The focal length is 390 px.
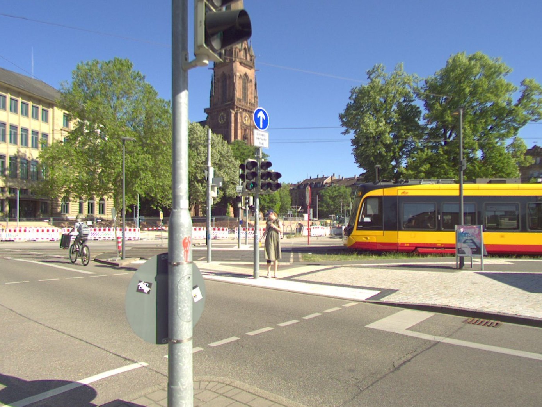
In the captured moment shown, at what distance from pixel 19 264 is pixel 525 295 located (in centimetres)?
1541

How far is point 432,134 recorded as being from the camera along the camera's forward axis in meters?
50.0

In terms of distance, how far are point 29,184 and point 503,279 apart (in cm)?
6075

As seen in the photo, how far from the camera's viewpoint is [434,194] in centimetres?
1806

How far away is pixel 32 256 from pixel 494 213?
2266cm

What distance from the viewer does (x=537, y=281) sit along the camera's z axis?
9.68 metres

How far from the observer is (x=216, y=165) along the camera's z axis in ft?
190

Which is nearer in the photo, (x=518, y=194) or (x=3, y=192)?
(x=518, y=194)

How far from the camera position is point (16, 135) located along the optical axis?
53239 millimetres

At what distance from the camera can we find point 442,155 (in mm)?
42602

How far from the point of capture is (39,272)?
11.3 metres

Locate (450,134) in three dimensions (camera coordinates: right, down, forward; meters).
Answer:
(21.22, -7.90, 47.86)

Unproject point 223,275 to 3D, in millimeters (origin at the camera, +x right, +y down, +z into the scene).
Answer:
(-1397, 2064, 11379)

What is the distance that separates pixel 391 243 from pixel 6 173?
53.5 m

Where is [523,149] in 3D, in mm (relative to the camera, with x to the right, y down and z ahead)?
(29659, -6087, 47891)

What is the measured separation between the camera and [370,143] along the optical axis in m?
45.5

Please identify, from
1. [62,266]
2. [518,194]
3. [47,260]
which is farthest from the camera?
[518,194]

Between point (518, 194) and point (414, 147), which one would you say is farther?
point (414, 147)

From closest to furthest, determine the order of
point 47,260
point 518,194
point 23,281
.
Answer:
point 23,281
point 47,260
point 518,194

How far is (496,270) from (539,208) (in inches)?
456

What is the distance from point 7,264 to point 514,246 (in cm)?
2064

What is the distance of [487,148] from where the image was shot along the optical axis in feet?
146

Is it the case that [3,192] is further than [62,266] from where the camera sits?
Yes
